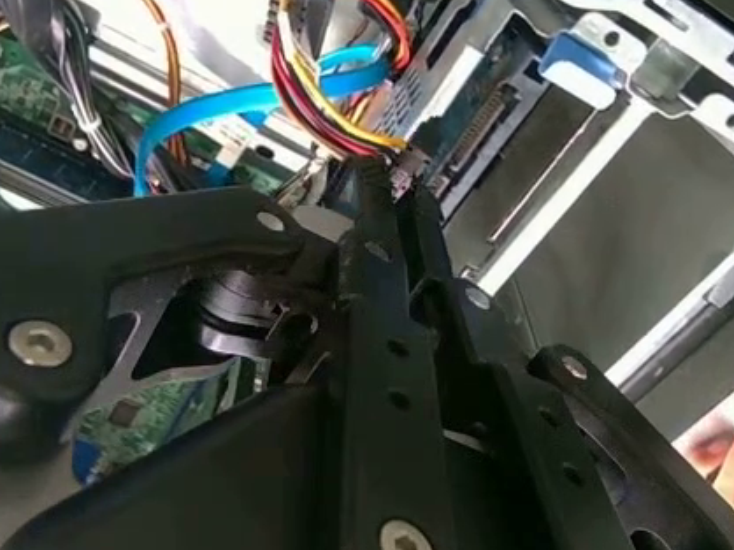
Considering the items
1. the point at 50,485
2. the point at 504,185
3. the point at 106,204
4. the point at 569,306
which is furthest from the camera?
the point at 569,306

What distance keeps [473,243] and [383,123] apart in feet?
0.169

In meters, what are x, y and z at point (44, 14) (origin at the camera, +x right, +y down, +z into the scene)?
(-0.092, -0.074, 0.190)

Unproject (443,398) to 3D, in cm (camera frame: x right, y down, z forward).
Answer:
(1.2, 2.0, 11.5)

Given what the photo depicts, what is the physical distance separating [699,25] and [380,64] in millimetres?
102

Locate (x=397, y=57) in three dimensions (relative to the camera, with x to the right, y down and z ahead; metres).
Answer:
(0.010, -0.070, 0.223)

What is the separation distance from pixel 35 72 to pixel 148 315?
25.0 cm

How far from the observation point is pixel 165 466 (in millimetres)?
68

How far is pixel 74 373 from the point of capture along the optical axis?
68 mm

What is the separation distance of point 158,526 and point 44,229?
1.61 inches

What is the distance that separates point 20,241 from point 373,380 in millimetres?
45

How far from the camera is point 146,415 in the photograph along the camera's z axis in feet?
1.358

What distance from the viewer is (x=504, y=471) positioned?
0.294 ft

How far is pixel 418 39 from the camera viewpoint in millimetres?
219

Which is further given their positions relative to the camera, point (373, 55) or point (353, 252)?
point (373, 55)

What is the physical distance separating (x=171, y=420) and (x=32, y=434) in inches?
14.42

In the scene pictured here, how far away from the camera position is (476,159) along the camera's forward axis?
17.2 cm

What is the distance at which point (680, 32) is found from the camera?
138 millimetres

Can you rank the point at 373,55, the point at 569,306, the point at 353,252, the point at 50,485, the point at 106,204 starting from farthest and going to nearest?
1. the point at 569,306
2. the point at 373,55
3. the point at 353,252
4. the point at 106,204
5. the point at 50,485

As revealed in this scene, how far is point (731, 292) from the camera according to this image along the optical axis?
0.174 meters

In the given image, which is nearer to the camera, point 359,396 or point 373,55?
point 359,396

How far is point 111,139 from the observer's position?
24.8cm

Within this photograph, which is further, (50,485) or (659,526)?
(659,526)
